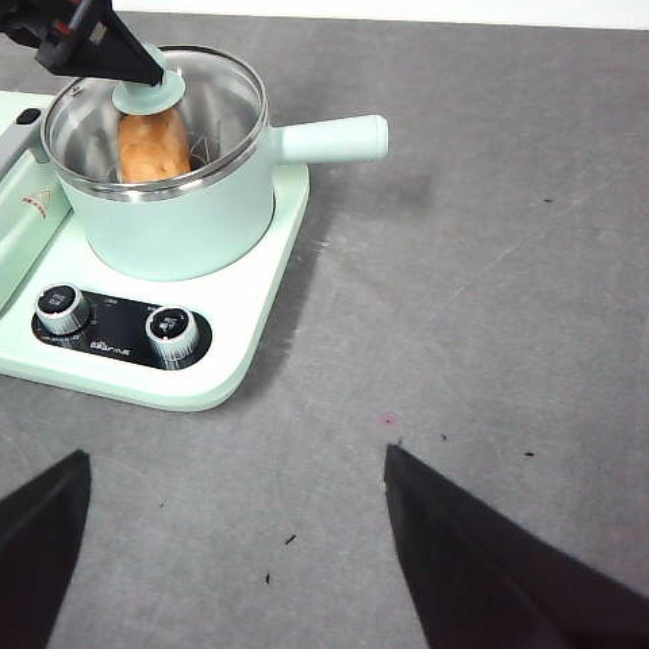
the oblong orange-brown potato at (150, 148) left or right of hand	Left
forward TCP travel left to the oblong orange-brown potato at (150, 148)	32.4 centimetres
